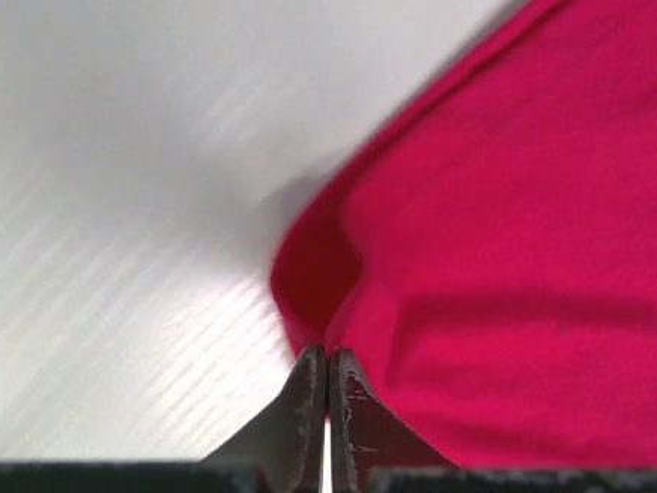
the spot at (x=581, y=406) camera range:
22 centimeters
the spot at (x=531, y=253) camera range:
19 centimeters
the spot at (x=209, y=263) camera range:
16 centimeters
